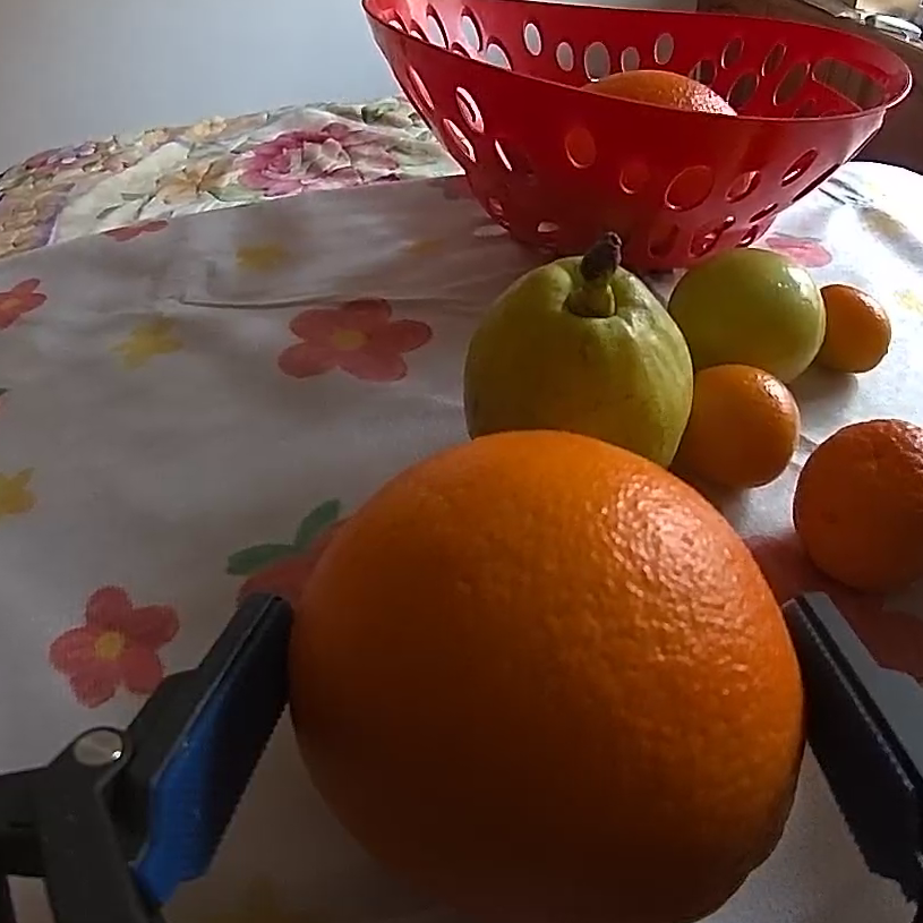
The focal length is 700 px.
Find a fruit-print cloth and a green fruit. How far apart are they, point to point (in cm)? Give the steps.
Fruit-print cloth: pixel (109, 434), depth ≈ 19.6 cm
Green fruit: pixel (575, 347), depth ≈ 14.6 cm
Gap in the image plane ≈ 15.0 cm
Depth gap = 19.6 − 14.6 = 5.0 cm
Straight-line distance = √(gap in the image plane² + depth gap²) = √(15.0² + 5.0²) = 15.8 cm
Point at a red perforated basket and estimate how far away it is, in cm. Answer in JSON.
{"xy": [562, 163], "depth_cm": 22.6}
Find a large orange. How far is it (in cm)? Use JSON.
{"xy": [544, 668], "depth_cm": 7.4}
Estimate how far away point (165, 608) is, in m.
0.152
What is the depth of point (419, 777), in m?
0.074
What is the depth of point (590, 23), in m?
0.364
